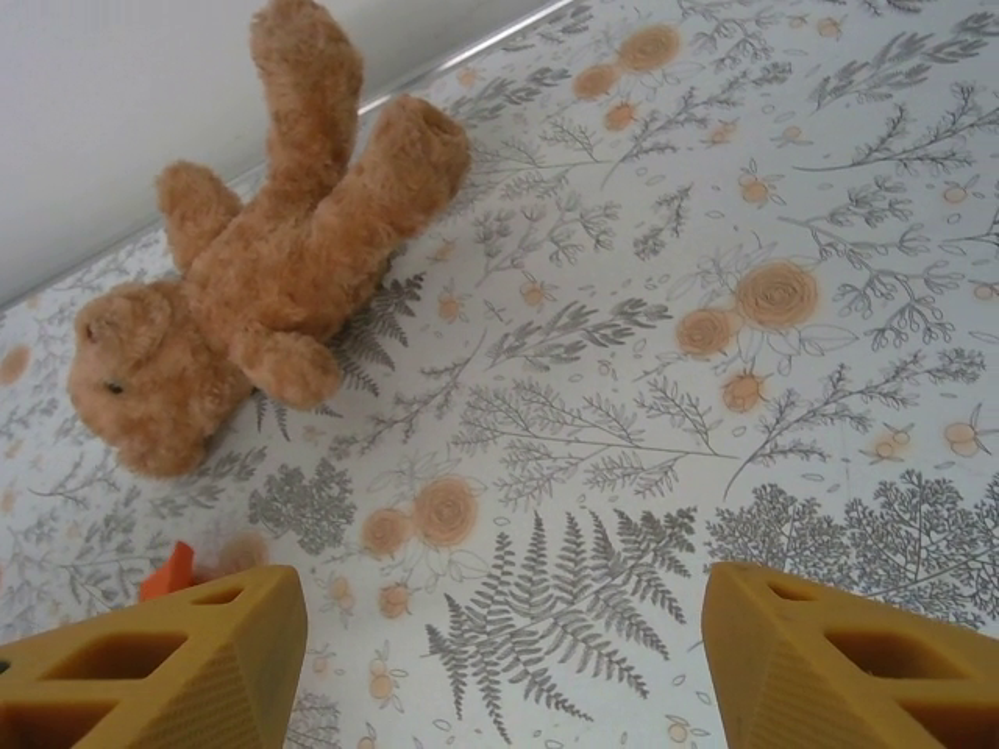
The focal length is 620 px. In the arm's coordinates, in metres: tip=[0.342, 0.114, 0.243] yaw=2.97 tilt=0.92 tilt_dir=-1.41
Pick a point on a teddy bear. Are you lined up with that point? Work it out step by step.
Teddy bear: pixel (267, 266)
Where the gripper would land if lowered straight down: (699, 616)
Gap right in the image ≈ -0.215 m
Gap up in the image ≈ 0.196 m
Image right, in the arm's axes = (cos(yaw), sin(yaw)) = (cos(2.97), sin(2.97)) = (-0.985, 0.171)
Image up, in the arm's axes = (-sin(yaw), cos(yaw)) = (-0.171, -0.985)
Move = gap right × image right + gap up × image up = -0.215 × (-0.985, 0.171) + 0.196 × (-0.171, -0.985) = (0.178, -0.230) m
New position = tip + move = (0.342, 0.114) + (0.178, -0.230) = (0.520, -0.116) m
Length of the move = √(0.178² + (-0.230)²) = 0.291 m
Lined up (within 0.02 m)? 0.291 ≥ 0.02, so no
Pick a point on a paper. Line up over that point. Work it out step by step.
Paper: pixel (166, 573)
Where the gripper would land if lowered straight down: (699, 616)
Gap right in the image ≈ -0.309 m
Gap up in the image ≈ 0.027 m
Image right, in the arm's axes = (cos(yaw), sin(yaw)) = (cos(2.97), sin(2.97)) = (-0.985, 0.171)
Image up, in the arm's axes = (-sin(yaw), cos(yaw)) = (-0.171, -0.985)
Move = gap right × image right + gap up × image up = -0.309 × (-0.985, 0.171) + 0.027 × (-0.171, -0.985) = (0.300, -0.079) m
New position = tip + move = (0.342, 0.114) + (0.300, -0.079) = (0.642, 0.035) m
Length of the move = √(0.300² + (-0.079)²) = 0.310 m
Lined up before moving (within 0.02 m)? 0.310 ≥ 0.02, so no
